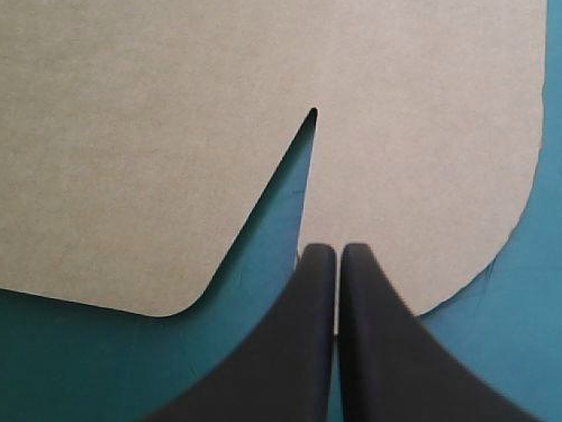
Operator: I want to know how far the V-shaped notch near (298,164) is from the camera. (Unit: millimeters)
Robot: 240
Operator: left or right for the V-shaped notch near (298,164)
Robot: left
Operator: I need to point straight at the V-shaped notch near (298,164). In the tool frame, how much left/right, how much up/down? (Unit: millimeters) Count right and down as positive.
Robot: (-16, 23)
